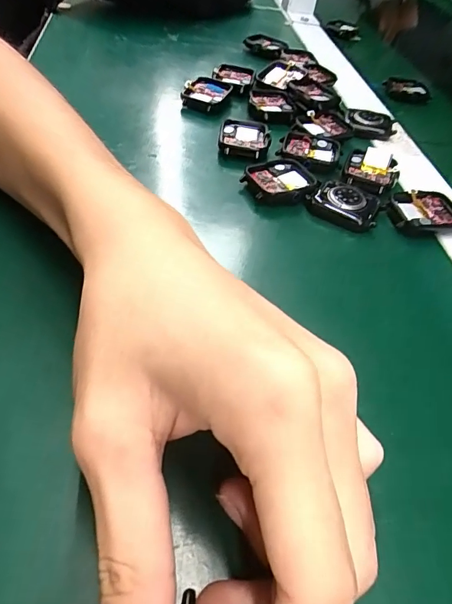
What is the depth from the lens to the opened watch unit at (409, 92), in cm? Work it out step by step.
Opposite edges: (382, 86), (430, 94)
Physical span across the view ≈ 5.2 cm
Span in the image = √((430 − 382)² + (94 − 86)²) = 49 px
Focal length ≈ 420 px
Depth = focal length × physical span / span in the image = 420 × 5.2 / 49 = 44.6 cm
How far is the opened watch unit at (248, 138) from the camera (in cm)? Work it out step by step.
Opposite edges: (217, 140), (271, 140)
Physical span across the view ≈ 4.0 cm
Span in the image = 271 − 217 = 54 px
Depth = focal length × physical span / span in the image = 420 × 4.0 / 54 = 31.1 cm
